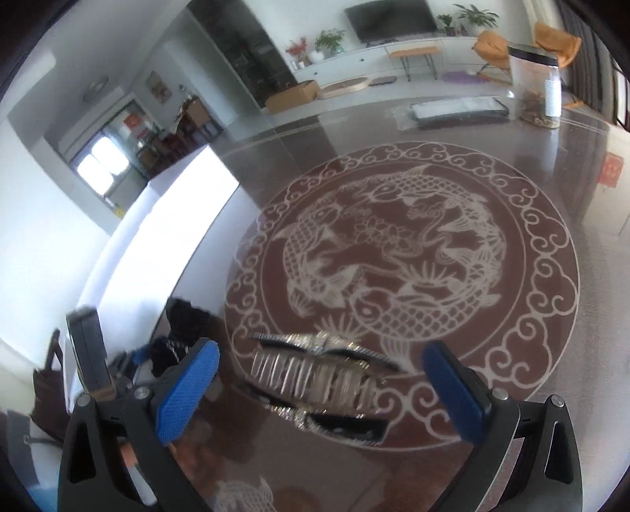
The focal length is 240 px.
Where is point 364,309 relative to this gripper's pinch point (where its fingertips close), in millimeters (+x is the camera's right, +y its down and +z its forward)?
(34, -6, 53)

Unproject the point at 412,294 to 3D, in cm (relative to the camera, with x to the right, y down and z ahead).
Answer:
(7.0, 1.8, 17.1)

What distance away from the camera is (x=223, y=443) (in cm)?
16.3

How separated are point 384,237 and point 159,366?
0.880 ft

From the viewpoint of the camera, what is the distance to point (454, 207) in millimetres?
193

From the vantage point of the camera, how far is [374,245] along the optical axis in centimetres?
21.1

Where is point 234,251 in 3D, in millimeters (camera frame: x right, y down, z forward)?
(-110, -25, 302)

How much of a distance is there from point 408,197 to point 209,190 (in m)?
0.317

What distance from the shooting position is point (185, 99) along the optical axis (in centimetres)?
311.6

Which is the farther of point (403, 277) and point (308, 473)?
point (403, 277)

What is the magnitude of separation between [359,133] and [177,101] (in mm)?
4952

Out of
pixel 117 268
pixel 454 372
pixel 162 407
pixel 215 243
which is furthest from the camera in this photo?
pixel 215 243

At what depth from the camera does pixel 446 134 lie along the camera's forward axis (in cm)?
25.4

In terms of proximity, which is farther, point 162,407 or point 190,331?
point 190,331

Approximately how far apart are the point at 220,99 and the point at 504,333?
192.41 inches

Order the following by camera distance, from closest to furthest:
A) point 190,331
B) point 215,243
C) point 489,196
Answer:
point 489,196 < point 190,331 < point 215,243

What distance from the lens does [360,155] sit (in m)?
0.301

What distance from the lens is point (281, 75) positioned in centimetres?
239.1

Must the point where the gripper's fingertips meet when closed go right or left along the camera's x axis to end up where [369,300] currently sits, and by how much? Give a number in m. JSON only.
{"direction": "right", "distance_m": 0.038}

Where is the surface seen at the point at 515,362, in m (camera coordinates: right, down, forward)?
(0.127, 0.060, 0.110)

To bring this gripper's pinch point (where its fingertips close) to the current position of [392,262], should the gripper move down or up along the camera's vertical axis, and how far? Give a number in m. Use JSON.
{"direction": "up", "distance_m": 0.043}

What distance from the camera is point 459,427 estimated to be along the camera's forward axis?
62 mm

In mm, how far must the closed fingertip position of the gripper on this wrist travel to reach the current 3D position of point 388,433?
81

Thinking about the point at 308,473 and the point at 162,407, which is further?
the point at 308,473

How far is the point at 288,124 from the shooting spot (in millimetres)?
516

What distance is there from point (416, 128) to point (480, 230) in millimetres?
209

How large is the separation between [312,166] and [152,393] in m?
0.340
